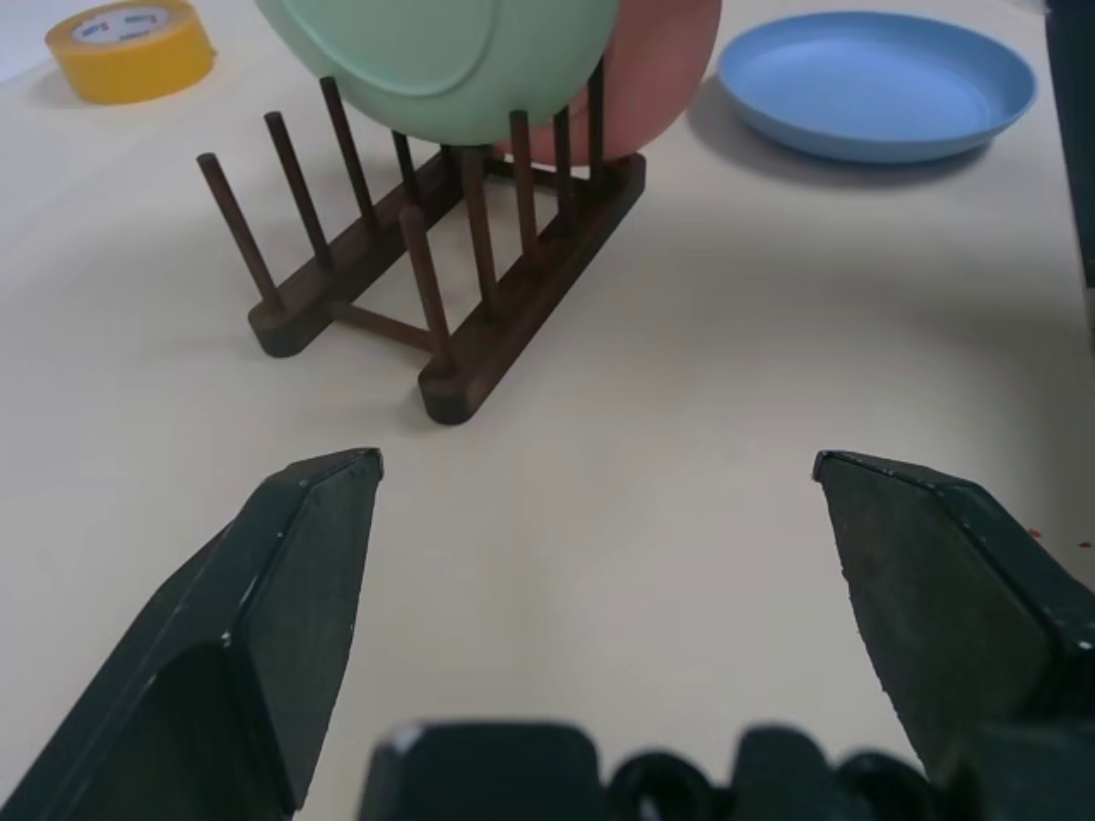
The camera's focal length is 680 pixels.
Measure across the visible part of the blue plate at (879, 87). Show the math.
Actual size: about 17.7 cm
Edges: (721, 78), (1036, 97)
Apparent size = sqrt((1036 - 721)^2 + (97 - 78)^2) = 316 px
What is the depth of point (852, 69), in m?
0.447
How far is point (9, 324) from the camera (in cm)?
32.4
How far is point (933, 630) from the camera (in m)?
0.075
